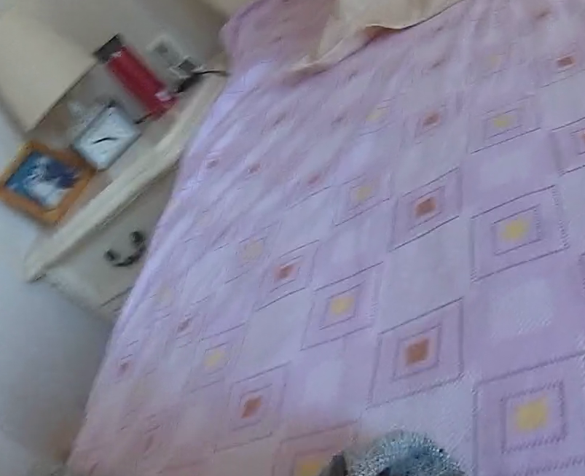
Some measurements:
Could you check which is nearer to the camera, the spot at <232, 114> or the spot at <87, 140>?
The spot at <232, 114>
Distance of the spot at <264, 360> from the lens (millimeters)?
270mm
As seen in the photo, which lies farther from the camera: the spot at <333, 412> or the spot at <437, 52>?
The spot at <437, 52>
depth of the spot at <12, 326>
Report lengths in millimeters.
1018mm
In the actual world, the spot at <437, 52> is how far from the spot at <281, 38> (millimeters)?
418mm
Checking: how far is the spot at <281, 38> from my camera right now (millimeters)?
771mm
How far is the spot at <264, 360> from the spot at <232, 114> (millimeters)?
449mm
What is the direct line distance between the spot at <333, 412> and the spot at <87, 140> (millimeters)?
921mm
